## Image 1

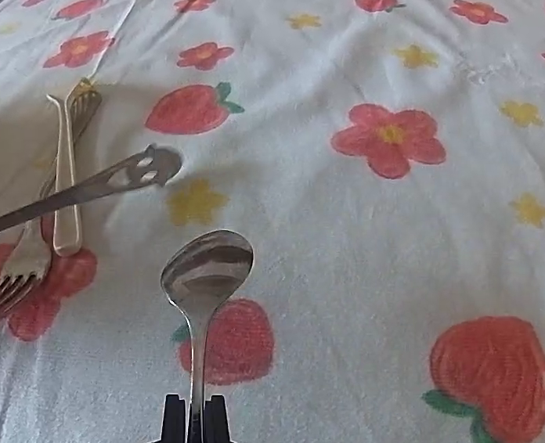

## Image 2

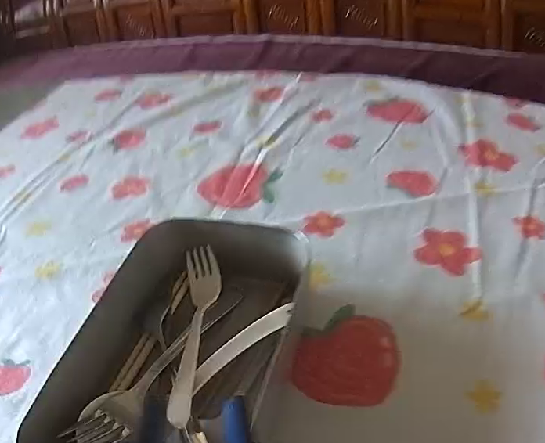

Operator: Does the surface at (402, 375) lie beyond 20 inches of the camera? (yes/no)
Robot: No.
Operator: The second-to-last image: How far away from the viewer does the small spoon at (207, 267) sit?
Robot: I'd say 5.9 inches.
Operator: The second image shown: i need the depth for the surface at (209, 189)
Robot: That's 18.7 inches.
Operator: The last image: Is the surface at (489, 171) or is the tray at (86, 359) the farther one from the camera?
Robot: That's the surface at (489, 171).
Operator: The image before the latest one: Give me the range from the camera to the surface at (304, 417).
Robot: Estimated at 5.7 inches.
